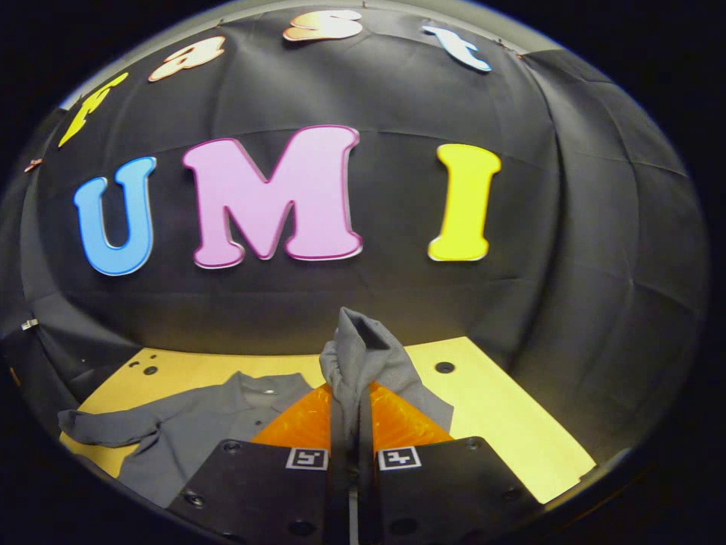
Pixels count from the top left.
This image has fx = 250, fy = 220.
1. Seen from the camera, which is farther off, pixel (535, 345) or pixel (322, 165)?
pixel (535, 345)
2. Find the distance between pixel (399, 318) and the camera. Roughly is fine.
24 inches
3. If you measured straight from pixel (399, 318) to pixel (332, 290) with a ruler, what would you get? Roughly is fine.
8 inches
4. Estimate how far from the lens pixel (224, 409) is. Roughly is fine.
15 inches
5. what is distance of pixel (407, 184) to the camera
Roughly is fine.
18 inches
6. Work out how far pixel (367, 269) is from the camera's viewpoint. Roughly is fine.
21 inches
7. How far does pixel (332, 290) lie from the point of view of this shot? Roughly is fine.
21 inches
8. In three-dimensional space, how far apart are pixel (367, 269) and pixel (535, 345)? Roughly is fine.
23 inches
